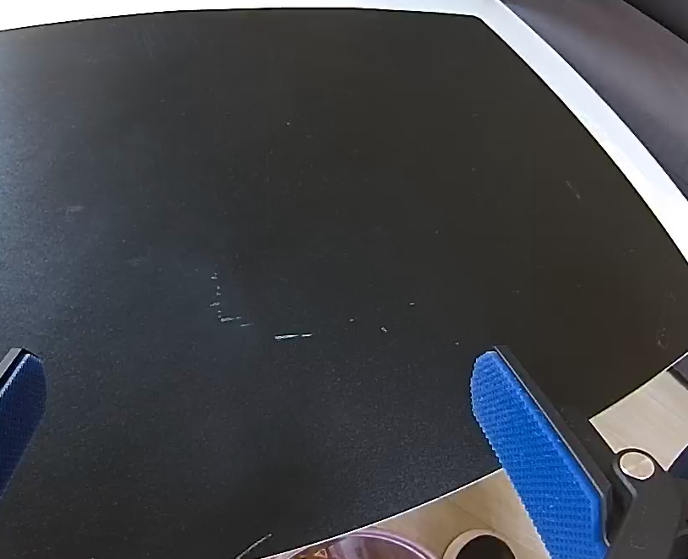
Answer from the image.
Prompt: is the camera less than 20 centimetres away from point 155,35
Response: No

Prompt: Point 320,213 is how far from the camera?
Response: 31.7 centimetres

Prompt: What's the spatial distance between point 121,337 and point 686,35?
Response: 123.2 centimetres

